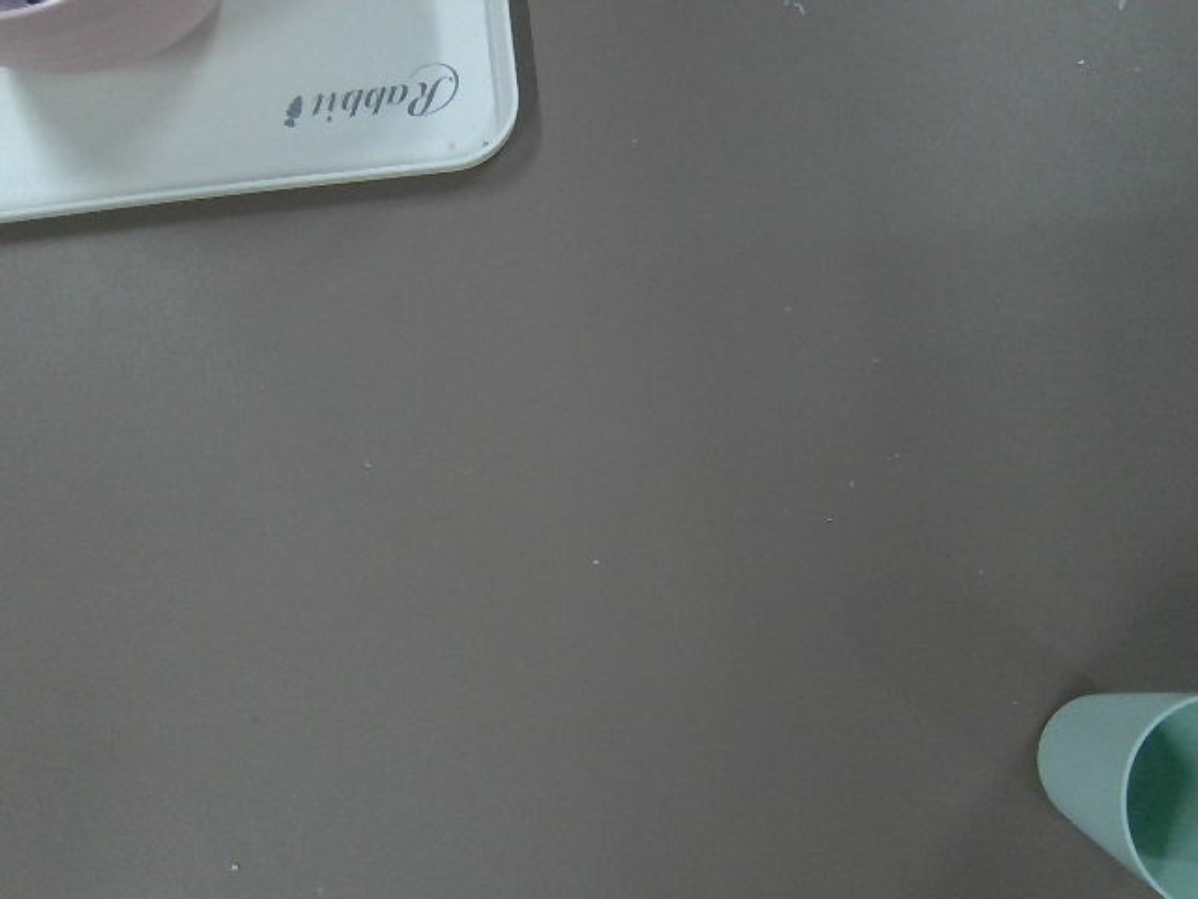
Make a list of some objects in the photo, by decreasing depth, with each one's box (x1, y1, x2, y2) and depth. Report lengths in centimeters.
- white tray: [0, 0, 519, 221], 43.2 cm
- light green cup: [1037, 693, 1198, 899], 29.8 cm

